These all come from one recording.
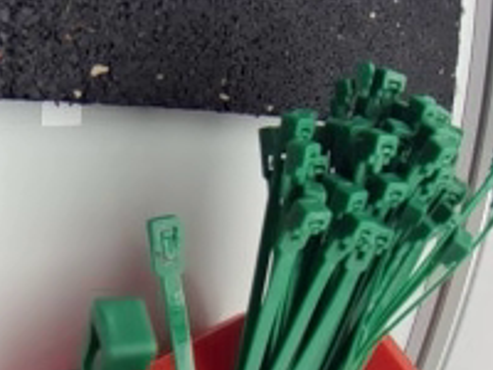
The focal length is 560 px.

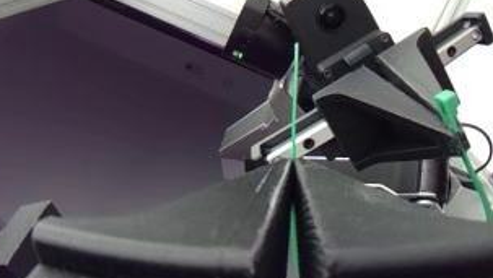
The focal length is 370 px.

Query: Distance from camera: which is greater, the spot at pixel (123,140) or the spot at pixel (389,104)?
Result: The spot at pixel (123,140)
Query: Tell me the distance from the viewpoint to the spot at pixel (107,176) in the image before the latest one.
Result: 0.187 metres
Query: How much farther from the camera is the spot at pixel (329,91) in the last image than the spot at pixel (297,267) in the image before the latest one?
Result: 0.034 metres
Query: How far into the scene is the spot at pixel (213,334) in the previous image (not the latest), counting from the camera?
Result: 0.171 metres
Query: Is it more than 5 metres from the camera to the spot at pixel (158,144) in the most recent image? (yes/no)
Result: No
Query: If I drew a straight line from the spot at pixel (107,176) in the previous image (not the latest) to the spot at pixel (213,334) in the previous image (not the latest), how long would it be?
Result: 0.064 metres
